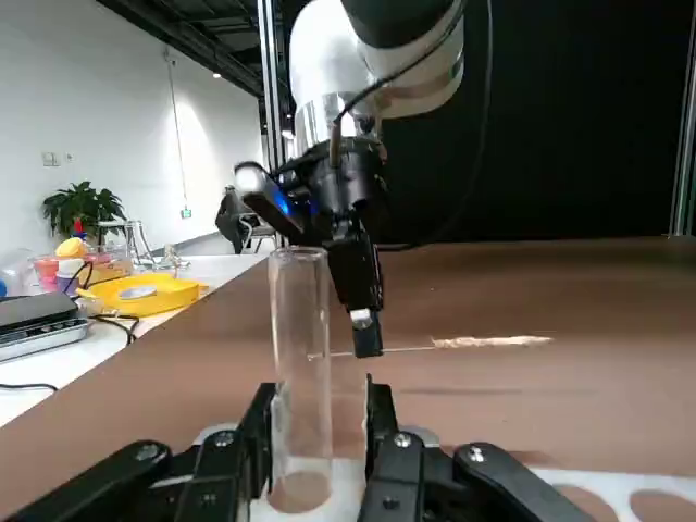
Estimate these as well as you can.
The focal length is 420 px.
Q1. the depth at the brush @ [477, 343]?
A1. About 20.2 inches

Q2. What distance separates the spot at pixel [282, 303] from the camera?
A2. About 5.0 inches

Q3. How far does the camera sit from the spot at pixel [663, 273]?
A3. About 30.8 inches

